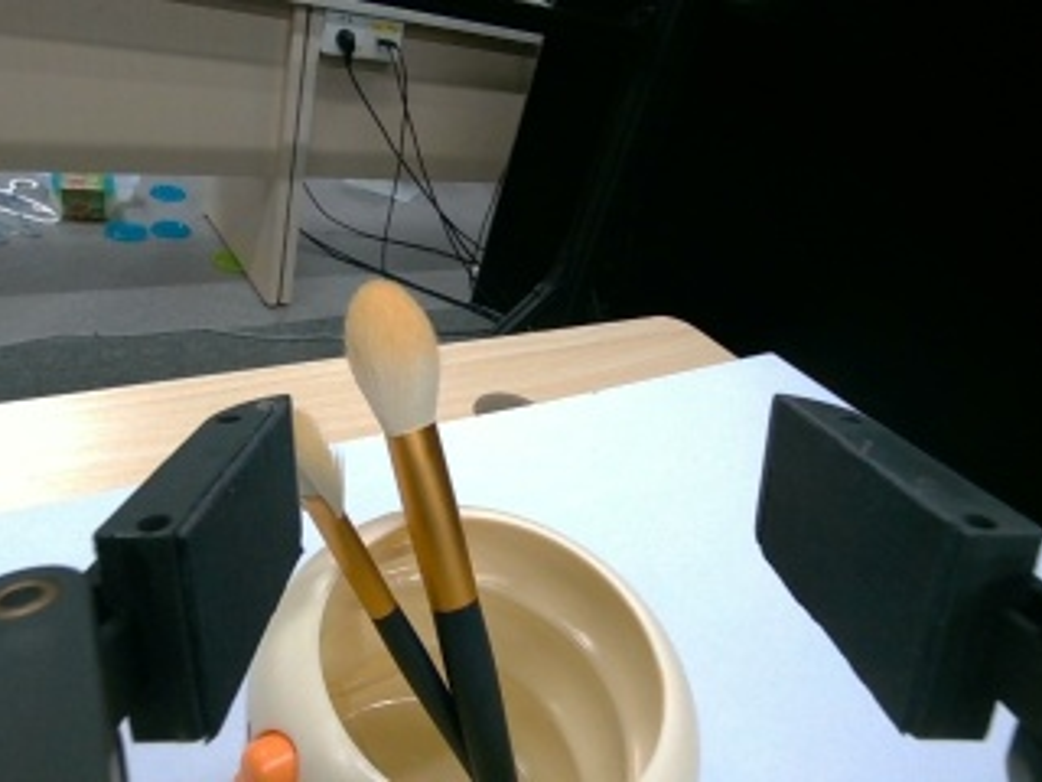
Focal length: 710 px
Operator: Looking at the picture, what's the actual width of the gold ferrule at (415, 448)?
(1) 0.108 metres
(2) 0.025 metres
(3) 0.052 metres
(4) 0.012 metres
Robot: (4) 0.012 metres
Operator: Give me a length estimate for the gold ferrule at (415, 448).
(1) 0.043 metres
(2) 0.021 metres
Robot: (1) 0.043 metres
